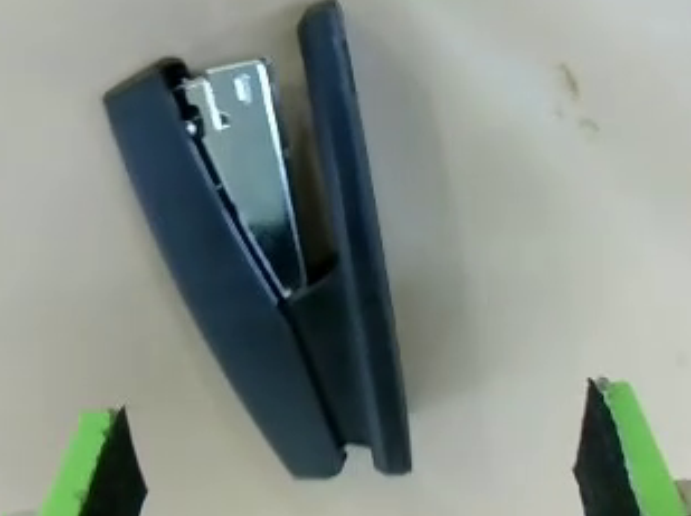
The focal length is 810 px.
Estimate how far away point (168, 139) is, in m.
0.190
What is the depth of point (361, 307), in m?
0.195
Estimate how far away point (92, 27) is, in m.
0.211
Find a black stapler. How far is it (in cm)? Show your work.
Position in the image: (300, 331)
Edge pixels: (225, 66), (297, 475)
Apparent size = √((297 − 225)² + (475 − 66)²) = 415 px
Real size ≈ 10.8 cm
Distance from the camera = focal length × real size / apparent size = 810 × 10.8 / 415 = 21.1 cm
